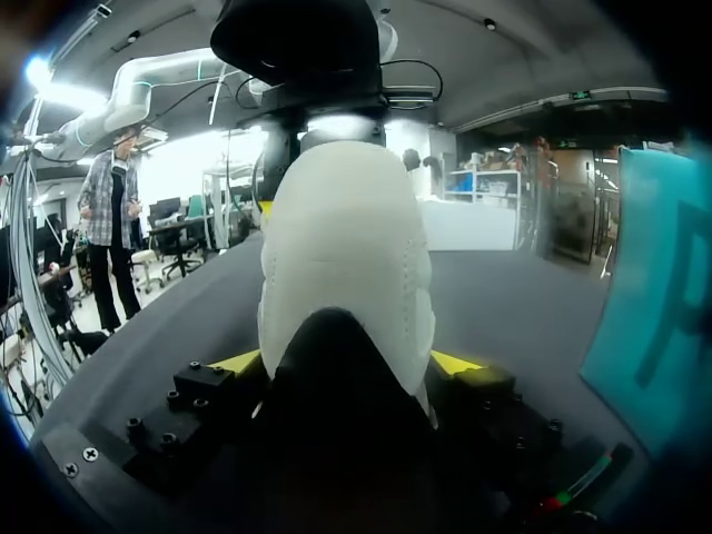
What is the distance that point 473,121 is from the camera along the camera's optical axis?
11.656 feet

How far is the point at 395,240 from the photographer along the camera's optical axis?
84 millimetres

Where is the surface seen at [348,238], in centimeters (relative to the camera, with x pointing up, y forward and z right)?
(1.1, 8.3, 0.0)

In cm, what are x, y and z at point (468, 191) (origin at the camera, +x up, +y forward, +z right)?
(146.7, 383.1, 227.0)

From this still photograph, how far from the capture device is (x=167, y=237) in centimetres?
212.7

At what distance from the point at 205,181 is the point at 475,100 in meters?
4.38

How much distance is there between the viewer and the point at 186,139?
318.4 centimetres

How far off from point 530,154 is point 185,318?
12.415ft

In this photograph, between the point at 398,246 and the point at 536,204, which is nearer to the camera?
the point at 398,246

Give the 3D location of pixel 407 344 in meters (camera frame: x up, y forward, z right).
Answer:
(-0.029, 0.085, 0.023)

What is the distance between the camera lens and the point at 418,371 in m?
0.09

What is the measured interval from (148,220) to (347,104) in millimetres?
3147

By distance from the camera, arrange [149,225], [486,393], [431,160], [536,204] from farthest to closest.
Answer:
1. [431,160]
2. [536,204]
3. [149,225]
4. [486,393]

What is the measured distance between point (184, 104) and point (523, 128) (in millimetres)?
5886

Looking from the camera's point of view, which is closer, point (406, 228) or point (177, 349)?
point (406, 228)

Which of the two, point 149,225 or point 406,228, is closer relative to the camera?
point 406,228

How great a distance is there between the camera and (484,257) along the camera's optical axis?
1.319ft

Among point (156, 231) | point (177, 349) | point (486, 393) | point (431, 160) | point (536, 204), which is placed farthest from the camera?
point (431, 160)

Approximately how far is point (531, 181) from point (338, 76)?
3584 millimetres

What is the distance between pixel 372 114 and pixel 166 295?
1.028 ft

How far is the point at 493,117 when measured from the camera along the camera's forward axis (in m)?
3.00

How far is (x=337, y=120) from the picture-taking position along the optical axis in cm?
12.4

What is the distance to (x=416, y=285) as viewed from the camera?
87 mm
